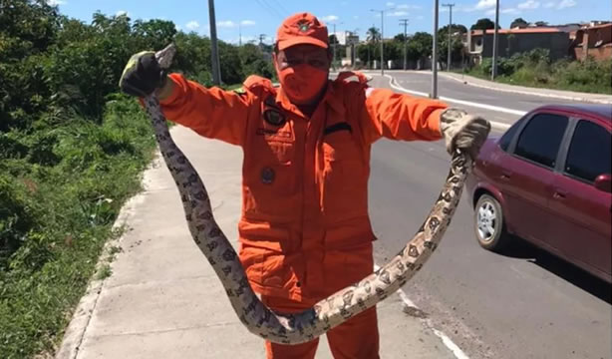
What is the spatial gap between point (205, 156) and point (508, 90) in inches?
1261

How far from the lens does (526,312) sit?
182 inches

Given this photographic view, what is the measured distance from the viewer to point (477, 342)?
4102mm

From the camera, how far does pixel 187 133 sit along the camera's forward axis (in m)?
17.4

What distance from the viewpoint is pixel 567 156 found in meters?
4.53

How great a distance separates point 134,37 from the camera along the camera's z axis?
25750 millimetres

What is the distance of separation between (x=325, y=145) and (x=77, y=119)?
14663 mm

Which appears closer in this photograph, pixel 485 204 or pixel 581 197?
pixel 581 197

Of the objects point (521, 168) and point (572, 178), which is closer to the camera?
point (572, 178)

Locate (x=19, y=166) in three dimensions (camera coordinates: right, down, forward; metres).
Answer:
(-4.78, -0.22, 10.22)

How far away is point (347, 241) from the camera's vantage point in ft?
8.22

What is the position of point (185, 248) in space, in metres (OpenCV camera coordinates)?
(-1.22, 0.70, 6.24)

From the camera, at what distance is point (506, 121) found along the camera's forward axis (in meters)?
18.2

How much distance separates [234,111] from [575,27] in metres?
79.2

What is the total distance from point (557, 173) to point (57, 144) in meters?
10.9

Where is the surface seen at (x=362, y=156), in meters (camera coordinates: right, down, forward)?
(0.23, -0.10, 2.53)

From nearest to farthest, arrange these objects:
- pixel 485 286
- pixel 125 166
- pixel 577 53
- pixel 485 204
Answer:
pixel 485 286 < pixel 485 204 < pixel 125 166 < pixel 577 53

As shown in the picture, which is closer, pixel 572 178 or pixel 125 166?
pixel 572 178

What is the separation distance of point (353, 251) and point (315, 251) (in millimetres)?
157

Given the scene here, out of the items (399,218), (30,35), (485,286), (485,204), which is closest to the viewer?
(485,286)

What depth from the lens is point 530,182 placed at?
5.17 m

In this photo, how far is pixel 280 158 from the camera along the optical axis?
2467mm

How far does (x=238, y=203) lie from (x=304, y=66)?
19.5 ft
